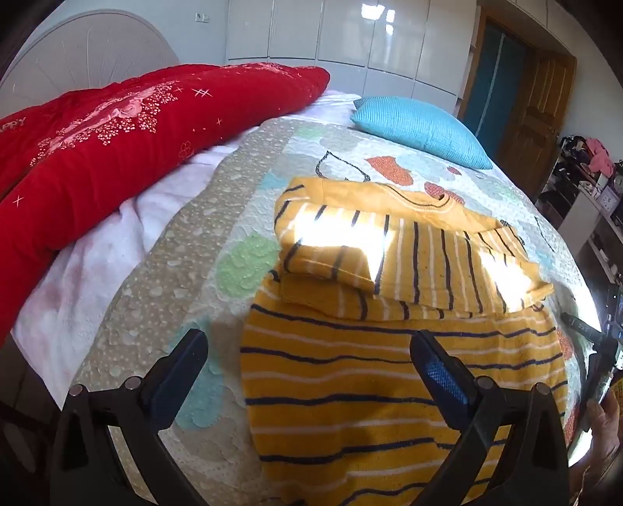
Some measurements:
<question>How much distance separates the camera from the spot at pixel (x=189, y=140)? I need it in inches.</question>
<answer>14.1 inches</answer>
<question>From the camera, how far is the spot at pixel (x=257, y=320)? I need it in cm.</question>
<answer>19.4 centimetres</answer>
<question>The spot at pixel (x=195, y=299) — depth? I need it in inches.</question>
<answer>8.2 inches</answer>
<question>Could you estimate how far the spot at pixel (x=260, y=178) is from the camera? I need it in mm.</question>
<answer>362 millimetres</answer>
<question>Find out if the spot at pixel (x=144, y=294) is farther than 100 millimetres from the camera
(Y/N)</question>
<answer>Y</answer>
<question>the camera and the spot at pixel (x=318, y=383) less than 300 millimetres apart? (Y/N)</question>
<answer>Y</answer>
